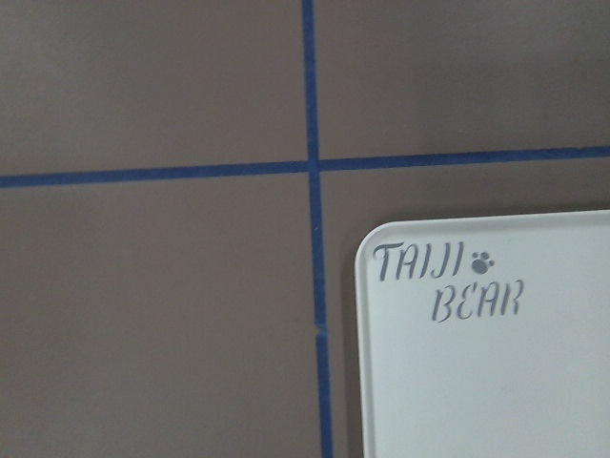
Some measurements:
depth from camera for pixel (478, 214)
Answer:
about 38.1 cm
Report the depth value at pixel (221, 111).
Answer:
about 37.2 cm
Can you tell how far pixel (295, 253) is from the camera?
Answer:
about 37.2 cm
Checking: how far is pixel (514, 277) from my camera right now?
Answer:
about 38.0 cm
